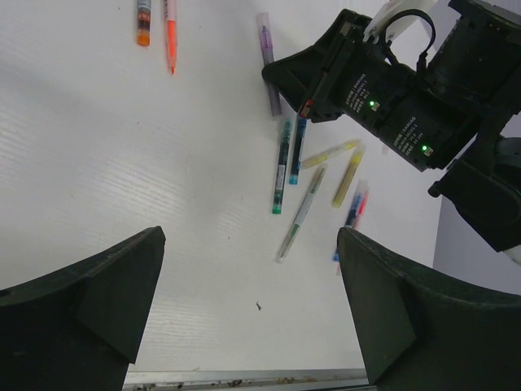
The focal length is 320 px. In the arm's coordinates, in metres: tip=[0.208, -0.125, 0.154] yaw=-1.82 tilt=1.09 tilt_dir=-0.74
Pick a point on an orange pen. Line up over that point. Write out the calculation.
Orange pen: pixel (171, 19)
Where the gripper would land: (131, 221)
Offset right in the image ≈ 0.032 m
Offset up in the image ≈ 0.176 m
Image right, in the arm's axes = (cos(yaw), sin(yaw)) = (cos(-1.82), sin(-1.82)) = (-0.247, -0.969)
Image up, in the arm's axes = (-sin(yaw), cos(yaw)) = (0.969, -0.247)
Move = offset right × image right + offset up × image up = 0.032 × (-0.247, -0.969) + 0.176 × (0.969, -0.247) = (0.163, -0.074) m
Target = tip + move = (0.208, -0.125) + (0.163, -0.074) = (0.371, -0.199) m
Distance to move = √(0.163² + (-0.074)²) = 0.179 m
Lined up before the move (within 0.02 m)? 0.179 ≥ 0.02, so no
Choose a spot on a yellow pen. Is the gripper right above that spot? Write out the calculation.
Yellow pen: pixel (356, 156)
Where the gripper would land: (131, 221)
Offset right in the image ≈ 0.344 m
Offset up in the image ≈ 0.083 m
Image right, in the arm's axes = (cos(yaw), sin(yaw)) = (cos(-1.82), sin(-1.82)) = (-0.247, -0.969)
Image up, in the arm's axes = (-sin(yaw), cos(yaw)) = (0.969, -0.247)
Move = offset right × image right + offset up × image up = 0.344 × (-0.247, -0.969) + 0.083 × (0.969, -0.247) = (-0.005, -0.354) m
Target = tip + move = (0.208, -0.125) + (-0.005, -0.354) = (0.203, -0.479) m
Distance to move = √((-0.005)² + (-0.354)²) = 0.354 m
Lined up (within 0.02 m)? 0.354 ≥ 0.02, so no
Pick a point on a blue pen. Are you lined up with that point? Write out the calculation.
Blue pen: pixel (362, 187)
Where the gripper would land: (131, 221)
Offset right in the image ≈ 0.366 m
Offset up in the image ≈ 0.036 m
Image right, in the arm's axes = (cos(yaw), sin(yaw)) = (cos(-1.82), sin(-1.82)) = (-0.247, -0.969)
Image up, in the arm's axes = (-sin(yaw), cos(yaw)) = (0.969, -0.247)
Move = offset right × image right + offset up × image up = 0.366 × (-0.247, -0.969) + 0.036 × (0.969, -0.247) = (-0.056, -0.364) m
Target = tip + move = (0.208, -0.125) + (-0.056, -0.364) = (0.152, -0.489) m
Distance to move = √((-0.056)² + (-0.364)²) = 0.368 m
Lined up (within 0.02 m)? 0.368 ≥ 0.02, so no
